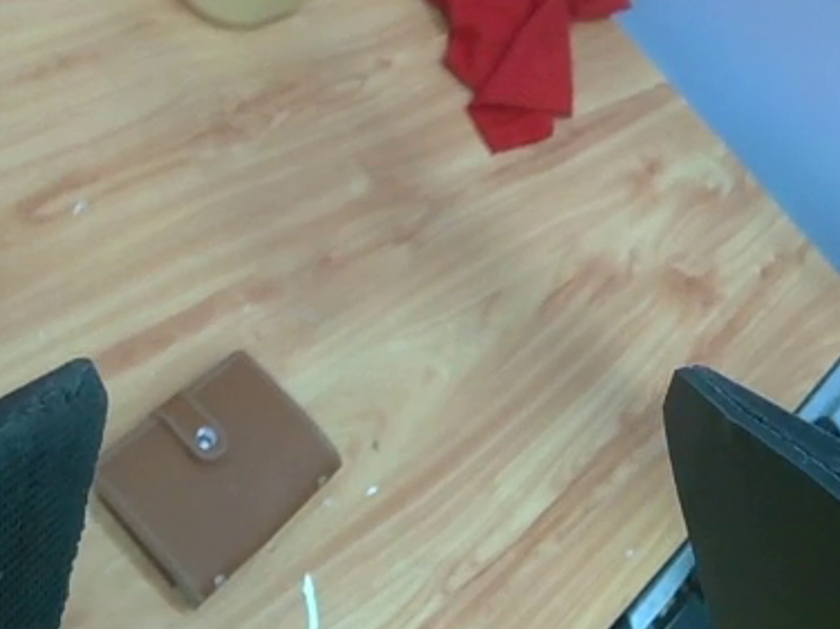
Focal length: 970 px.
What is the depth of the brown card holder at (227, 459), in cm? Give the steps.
Physical size ≈ 10.3 cm
Opposite edges: (137, 540), (297, 403)
Size in pixels = sqrt((297 - 137)^2 + (540 - 403)^2) = 211 px
Distance from the camera = focal length * physical size / size in pixels = 970 * 10.3 / 211 = 47.4 cm
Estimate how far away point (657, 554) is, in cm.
56.9
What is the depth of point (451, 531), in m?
0.52
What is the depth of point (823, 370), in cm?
72.7
